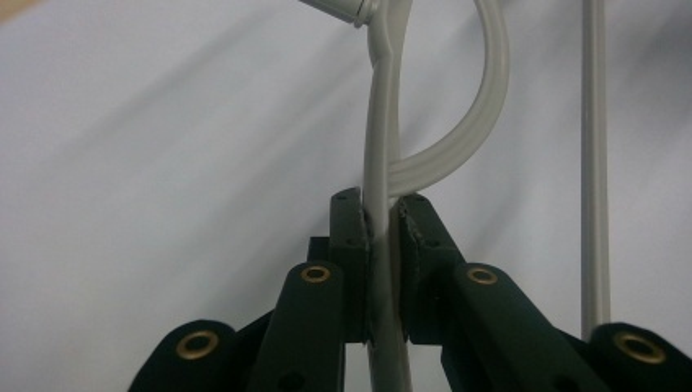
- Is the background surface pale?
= Yes, it's whitish.
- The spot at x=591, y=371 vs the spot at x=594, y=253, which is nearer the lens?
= spot at x=591, y=371
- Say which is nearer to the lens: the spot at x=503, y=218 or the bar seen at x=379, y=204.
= bar seen at x=379, y=204
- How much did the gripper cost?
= The photo can't tell me that.
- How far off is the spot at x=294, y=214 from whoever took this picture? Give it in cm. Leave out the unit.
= 19.1
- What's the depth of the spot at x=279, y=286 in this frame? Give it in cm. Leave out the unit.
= 17.6
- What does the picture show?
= A dark robotic gripper with brass-coloured rings at its joints is closed around a pale, glossy cable or tube-like object over a white surface.
